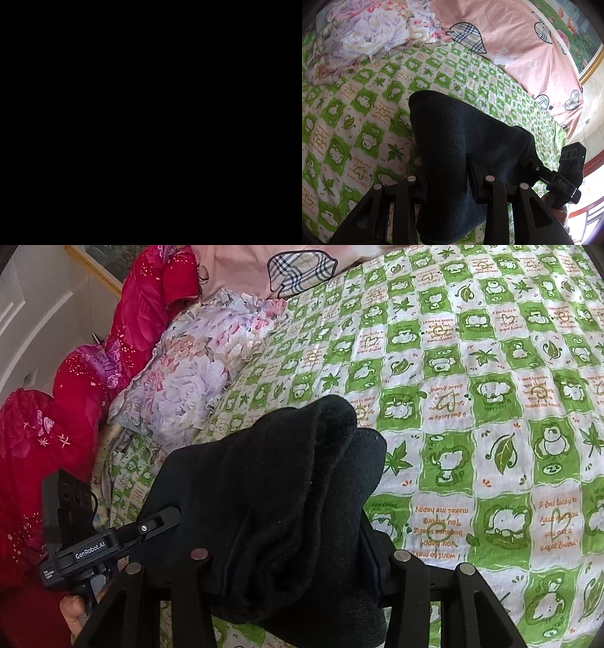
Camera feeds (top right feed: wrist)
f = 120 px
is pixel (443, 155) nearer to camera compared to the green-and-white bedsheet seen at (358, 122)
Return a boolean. True
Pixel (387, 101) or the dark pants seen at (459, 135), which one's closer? The dark pants seen at (459, 135)
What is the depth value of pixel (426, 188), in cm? 7.7 centimeters
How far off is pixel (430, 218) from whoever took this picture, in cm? 7.1 centimeters
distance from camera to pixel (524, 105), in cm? 44.3 centimeters
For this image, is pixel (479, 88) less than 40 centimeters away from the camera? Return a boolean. True
